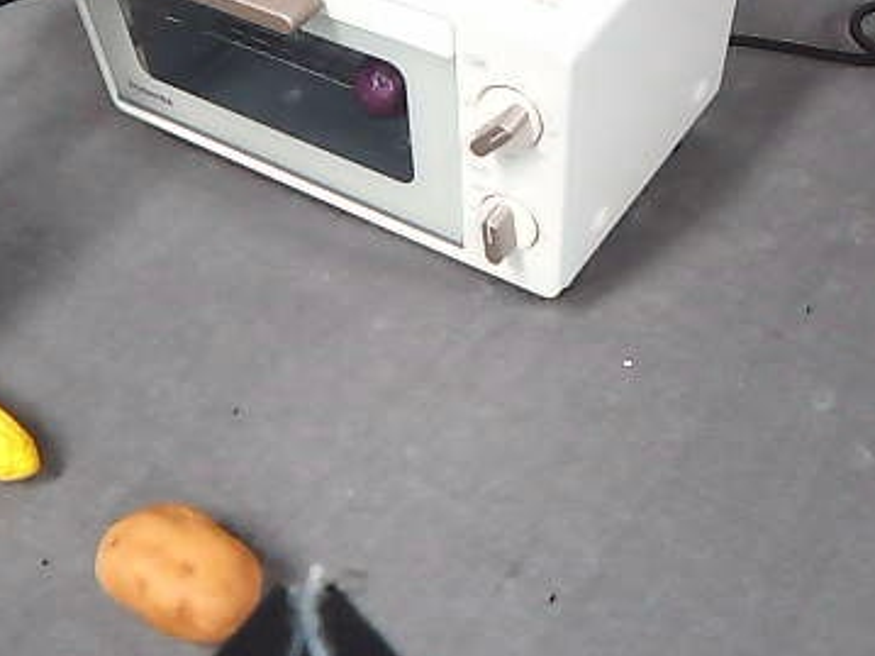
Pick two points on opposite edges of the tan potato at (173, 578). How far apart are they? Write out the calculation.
Real span ≈ 5.9 cm
Edges: (142, 617), (217, 525)
Apparent span = √((217 - 142)² + (617 - 525)²) = 119 px
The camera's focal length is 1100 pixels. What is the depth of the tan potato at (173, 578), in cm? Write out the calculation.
Depth = focal length · real span / apparent span = 1100 · 5.9 / 119 = 54.5 cm
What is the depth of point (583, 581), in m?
0.57
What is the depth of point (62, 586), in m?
0.61
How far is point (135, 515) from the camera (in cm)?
57.2
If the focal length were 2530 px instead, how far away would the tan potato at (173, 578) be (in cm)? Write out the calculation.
Depth = focal length · real span / apparent span = 2530 · 5.9 / 119 = 125.4 cm
